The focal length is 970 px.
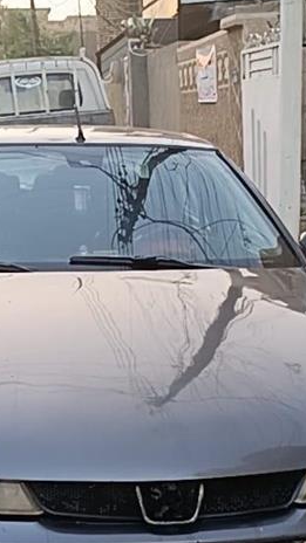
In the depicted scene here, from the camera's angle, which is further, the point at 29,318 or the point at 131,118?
the point at 131,118

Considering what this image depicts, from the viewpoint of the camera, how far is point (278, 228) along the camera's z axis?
13.0 feet

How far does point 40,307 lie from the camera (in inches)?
122

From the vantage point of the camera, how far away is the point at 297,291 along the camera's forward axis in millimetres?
3368

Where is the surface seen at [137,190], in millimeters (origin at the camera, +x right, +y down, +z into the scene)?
(-63, -327, 4030)

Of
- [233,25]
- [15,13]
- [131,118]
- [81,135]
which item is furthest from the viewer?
[15,13]

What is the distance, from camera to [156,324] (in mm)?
2947

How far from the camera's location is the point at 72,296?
3.20 m

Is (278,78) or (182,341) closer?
(182,341)

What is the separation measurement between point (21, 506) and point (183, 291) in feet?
4.06

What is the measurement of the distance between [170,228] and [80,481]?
176 centimetres

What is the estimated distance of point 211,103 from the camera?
44.0ft

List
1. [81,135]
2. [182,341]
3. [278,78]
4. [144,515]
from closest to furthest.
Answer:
[144,515] < [182,341] < [81,135] < [278,78]

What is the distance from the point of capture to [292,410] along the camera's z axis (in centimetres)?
248

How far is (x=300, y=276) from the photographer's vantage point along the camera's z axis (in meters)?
3.57

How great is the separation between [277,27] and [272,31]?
6 cm

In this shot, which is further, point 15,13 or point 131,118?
point 15,13

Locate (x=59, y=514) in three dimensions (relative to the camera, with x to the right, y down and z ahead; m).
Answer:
(-0.22, 0.57, 2.22)

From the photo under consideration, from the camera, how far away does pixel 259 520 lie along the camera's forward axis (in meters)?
2.28

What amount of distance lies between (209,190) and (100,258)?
0.70 meters

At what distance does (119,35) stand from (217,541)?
25.7 meters

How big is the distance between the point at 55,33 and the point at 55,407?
162 ft

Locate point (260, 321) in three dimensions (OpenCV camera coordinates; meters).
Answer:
(0.34, 0.16, 3.03)
